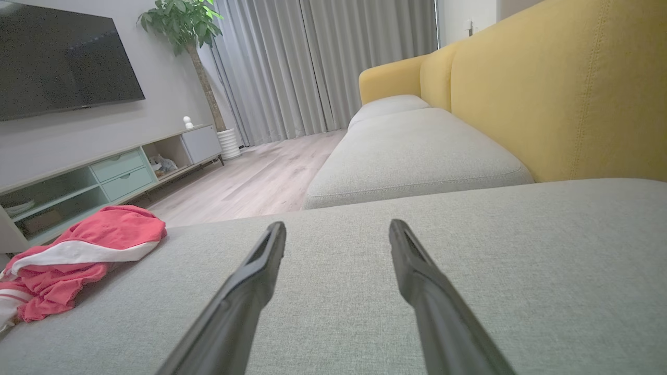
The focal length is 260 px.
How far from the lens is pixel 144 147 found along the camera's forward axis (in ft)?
7.95

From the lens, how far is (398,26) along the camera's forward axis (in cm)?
304.6

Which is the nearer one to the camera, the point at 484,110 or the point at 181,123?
the point at 484,110

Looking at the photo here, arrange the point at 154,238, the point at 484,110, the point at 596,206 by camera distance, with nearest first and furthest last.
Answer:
1. the point at 596,206
2. the point at 154,238
3. the point at 484,110

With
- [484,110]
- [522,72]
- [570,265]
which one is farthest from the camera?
[484,110]

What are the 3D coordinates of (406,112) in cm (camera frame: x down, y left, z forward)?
(-51.9, -39.5, 139.0)

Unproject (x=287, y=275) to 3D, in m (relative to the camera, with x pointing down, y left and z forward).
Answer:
(0.079, 0.055, 0.304)

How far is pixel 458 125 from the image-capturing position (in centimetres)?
93.4

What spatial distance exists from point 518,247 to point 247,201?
66.16 inches

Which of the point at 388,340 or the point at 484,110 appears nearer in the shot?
the point at 388,340

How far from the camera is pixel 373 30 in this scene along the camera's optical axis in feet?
10.21

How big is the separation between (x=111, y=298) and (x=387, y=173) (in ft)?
1.89

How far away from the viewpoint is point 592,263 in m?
0.23

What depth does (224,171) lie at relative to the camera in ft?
9.21

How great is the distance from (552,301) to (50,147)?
276.6 cm

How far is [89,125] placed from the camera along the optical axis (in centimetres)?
201.5

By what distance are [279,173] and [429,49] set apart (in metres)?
2.47

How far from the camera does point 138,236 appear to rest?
465 millimetres

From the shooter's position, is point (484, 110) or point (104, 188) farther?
point (104, 188)

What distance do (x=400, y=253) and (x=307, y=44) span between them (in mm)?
3872

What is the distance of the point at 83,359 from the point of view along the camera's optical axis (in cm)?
26.1

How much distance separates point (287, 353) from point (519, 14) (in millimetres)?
1009

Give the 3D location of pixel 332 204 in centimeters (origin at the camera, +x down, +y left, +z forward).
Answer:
(-1.0, 0.5, 65.1)
